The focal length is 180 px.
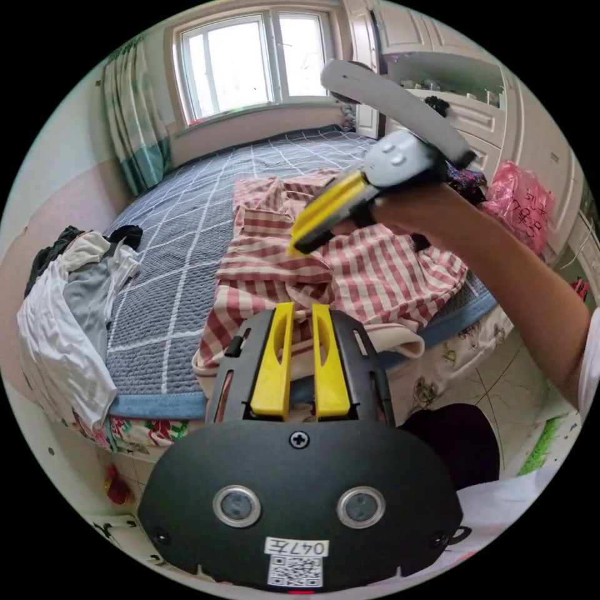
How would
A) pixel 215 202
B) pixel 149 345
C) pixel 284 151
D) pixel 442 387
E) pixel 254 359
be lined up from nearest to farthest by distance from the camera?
pixel 254 359 < pixel 442 387 < pixel 149 345 < pixel 215 202 < pixel 284 151

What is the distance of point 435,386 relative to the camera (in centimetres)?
17.6

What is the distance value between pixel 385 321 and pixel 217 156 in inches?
71.23

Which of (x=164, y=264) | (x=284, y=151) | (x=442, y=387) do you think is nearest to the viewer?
(x=442, y=387)

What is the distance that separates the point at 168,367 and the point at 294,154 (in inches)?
45.46

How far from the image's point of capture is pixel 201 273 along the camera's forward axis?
29.5 centimetres

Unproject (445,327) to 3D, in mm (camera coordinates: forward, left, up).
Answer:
(204, -210, -34)

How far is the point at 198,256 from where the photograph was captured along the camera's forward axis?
0.319m

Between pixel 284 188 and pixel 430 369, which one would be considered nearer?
pixel 430 369

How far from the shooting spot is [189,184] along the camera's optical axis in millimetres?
681

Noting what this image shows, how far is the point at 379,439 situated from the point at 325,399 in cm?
2.7

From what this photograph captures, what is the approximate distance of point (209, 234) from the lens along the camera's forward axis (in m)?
0.373

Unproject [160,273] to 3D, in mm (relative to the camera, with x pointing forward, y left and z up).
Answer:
(303, 305, 67)

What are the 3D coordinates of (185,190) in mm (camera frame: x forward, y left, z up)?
(633, 571, 558)

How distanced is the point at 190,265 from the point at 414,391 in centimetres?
42.7

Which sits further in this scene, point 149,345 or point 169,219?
point 169,219

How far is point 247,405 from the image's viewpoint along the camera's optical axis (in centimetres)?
6.2

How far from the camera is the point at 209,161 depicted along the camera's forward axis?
1.011m

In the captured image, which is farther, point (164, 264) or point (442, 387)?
point (164, 264)

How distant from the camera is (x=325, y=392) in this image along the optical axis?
6.7 cm

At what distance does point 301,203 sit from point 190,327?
353 millimetres

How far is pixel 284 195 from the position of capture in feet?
1.327

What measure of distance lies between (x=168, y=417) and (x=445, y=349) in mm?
375
